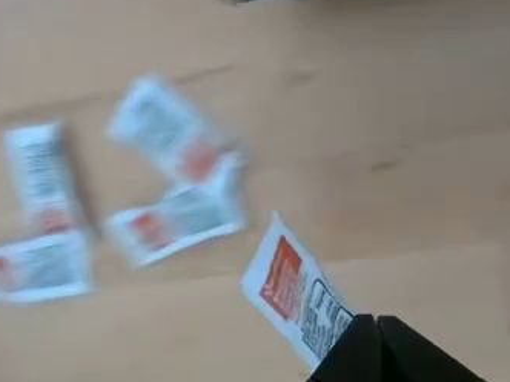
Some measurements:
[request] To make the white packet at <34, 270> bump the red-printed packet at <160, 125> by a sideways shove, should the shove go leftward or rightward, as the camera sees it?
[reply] Rightward.
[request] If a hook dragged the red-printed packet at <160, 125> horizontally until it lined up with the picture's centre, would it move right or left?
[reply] Right.
